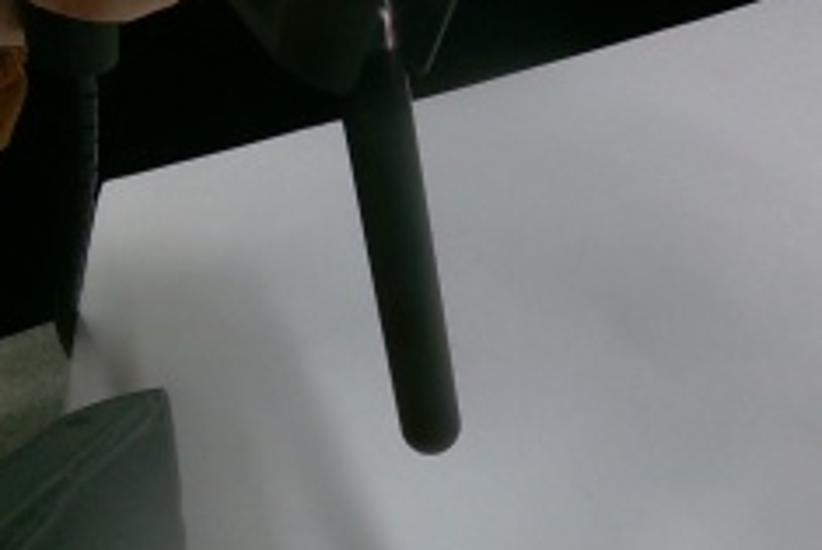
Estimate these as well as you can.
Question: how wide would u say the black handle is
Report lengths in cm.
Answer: 1.1 cm.

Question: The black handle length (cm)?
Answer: 7.2 cm.

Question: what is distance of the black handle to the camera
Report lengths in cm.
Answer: 13.2 cm.

